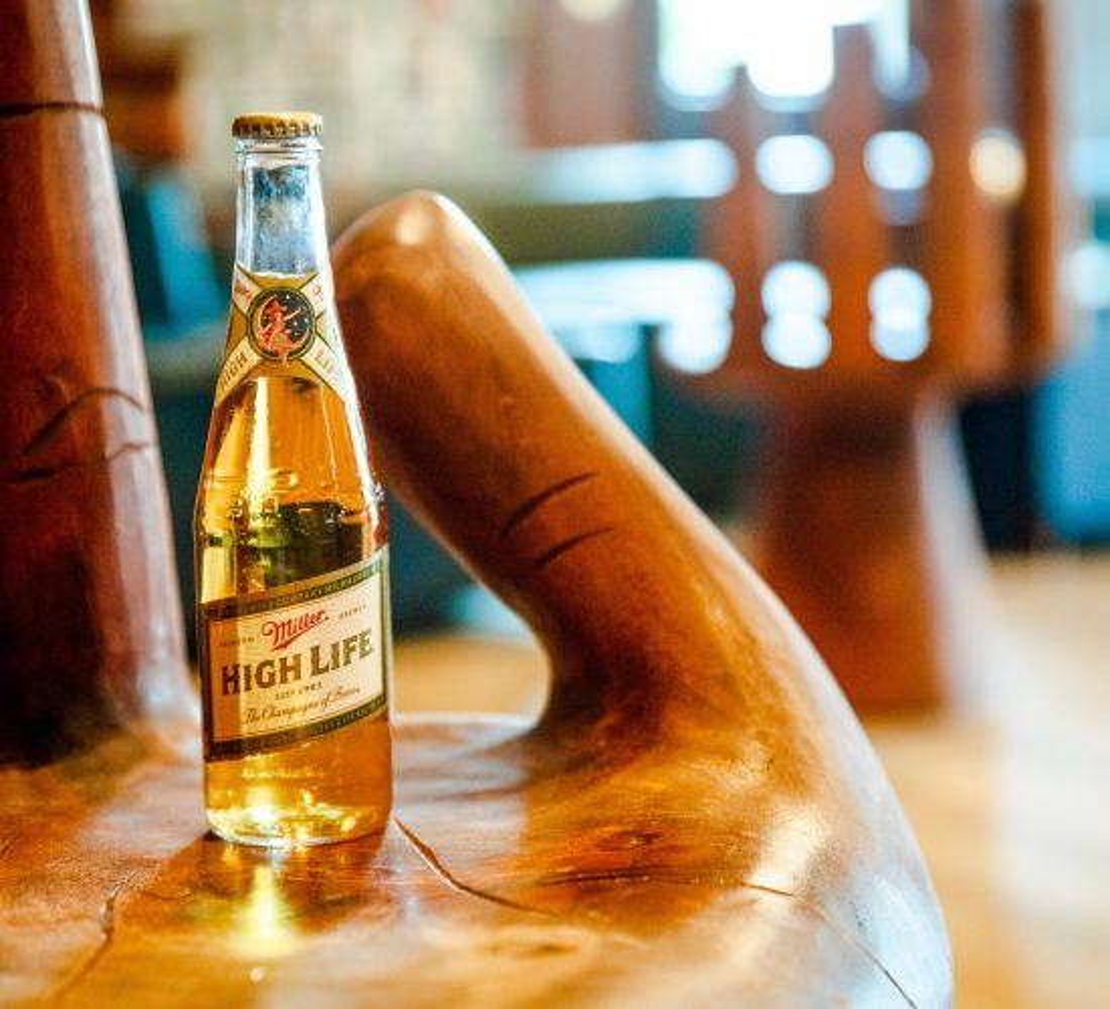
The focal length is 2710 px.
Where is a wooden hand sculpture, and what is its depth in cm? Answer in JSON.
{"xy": [644, 691], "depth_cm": 96.3}
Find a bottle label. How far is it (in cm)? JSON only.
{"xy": [295, 660], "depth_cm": 87.0}
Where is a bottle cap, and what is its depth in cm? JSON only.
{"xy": [277, 126], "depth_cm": 85.9}
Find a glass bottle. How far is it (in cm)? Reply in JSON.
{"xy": [291, 531], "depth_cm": 89.2}
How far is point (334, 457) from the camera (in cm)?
90.5
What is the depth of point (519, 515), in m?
0.975
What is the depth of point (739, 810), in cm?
88.7
